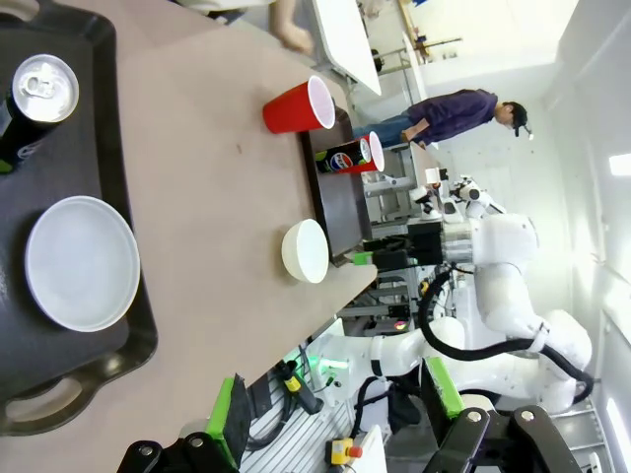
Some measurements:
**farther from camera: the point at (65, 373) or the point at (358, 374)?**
point at (358, 374)

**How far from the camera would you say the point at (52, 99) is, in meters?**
0.187

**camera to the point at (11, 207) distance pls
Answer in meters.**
0.229

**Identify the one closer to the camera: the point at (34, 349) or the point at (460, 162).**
point at (34, 349)

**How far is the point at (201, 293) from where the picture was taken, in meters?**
0.462

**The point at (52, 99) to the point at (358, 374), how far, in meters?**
0.936

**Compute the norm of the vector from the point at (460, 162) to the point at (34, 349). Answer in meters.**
4.300

